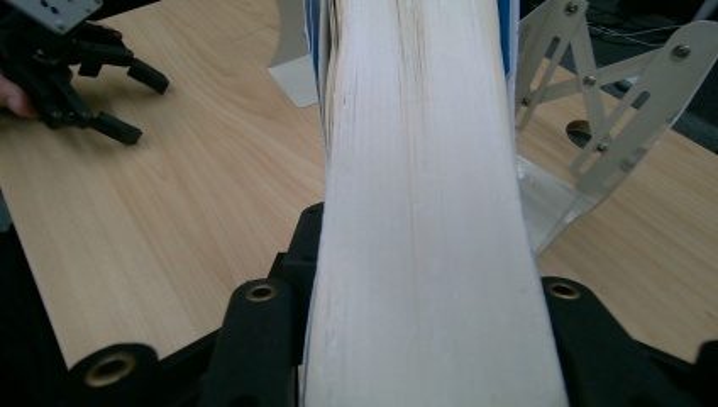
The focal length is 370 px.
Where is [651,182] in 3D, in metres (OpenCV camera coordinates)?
(0.299, -0.021, 0.373)

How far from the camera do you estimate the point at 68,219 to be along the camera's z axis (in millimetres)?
328

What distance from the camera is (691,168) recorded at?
384 mm

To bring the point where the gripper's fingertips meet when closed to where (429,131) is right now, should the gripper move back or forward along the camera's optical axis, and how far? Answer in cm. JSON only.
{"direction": "back", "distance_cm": 3.0}

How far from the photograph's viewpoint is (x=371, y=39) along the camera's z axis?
0.304ft

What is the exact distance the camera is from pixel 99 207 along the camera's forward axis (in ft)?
1.10

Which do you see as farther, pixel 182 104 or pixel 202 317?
pixel 182 104

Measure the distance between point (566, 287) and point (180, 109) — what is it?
1.426 ft

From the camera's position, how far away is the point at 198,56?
467mm

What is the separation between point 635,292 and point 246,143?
1.263ft

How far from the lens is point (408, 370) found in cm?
6.0

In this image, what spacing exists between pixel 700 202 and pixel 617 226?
99 mm

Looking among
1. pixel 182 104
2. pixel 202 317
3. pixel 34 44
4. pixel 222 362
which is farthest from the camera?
pixel 182 104

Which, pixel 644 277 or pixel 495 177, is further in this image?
pixel 644 277

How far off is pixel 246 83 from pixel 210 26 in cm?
13.9

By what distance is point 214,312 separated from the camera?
0.29 metres

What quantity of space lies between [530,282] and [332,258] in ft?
0.12

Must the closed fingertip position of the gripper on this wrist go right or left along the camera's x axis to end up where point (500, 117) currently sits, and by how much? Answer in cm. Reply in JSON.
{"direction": "right", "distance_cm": 2.4}

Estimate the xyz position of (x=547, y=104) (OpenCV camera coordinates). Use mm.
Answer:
(225, -117, 435)

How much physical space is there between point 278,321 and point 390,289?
2.1 cm

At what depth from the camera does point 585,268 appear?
0.32m

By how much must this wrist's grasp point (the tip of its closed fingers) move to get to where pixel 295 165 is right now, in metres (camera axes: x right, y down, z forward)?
(-0.072, -0.045, 0.259)

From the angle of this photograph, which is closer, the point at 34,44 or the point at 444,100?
the point at 444,100

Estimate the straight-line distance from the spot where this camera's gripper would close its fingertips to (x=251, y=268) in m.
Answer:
0.22

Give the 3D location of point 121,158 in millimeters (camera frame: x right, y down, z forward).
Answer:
(-240, -45, 370)

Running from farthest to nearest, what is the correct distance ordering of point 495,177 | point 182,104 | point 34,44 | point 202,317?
1. point 182,104
2. point 34,44
3. point 202,317
4. point 495,177

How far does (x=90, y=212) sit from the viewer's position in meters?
0.33
